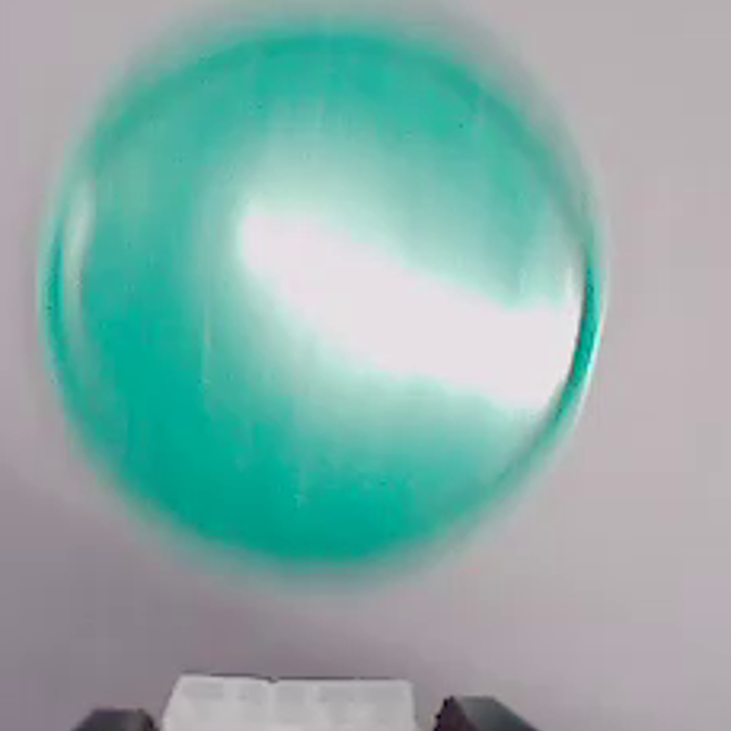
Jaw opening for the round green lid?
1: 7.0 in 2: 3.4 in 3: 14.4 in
2
